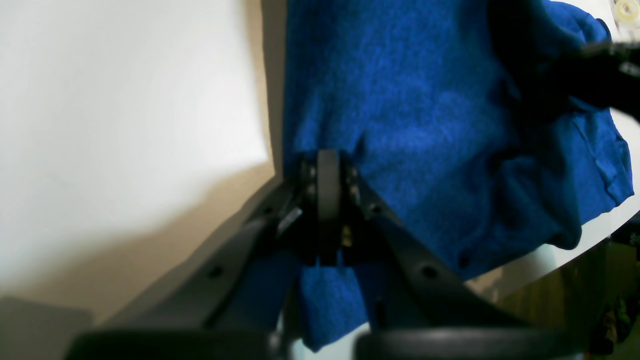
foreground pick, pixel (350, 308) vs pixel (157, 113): Pixel (157, 113).
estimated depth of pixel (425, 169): 148 mm.
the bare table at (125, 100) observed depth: 99 mm.
